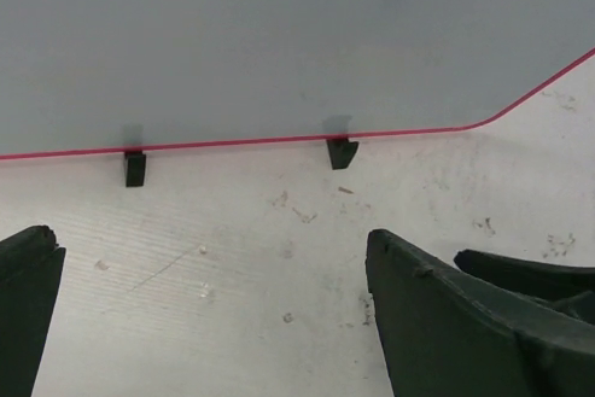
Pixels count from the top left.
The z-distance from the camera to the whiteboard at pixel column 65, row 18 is 23.0 cm.
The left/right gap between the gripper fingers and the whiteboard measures 6.8 cm to the left.
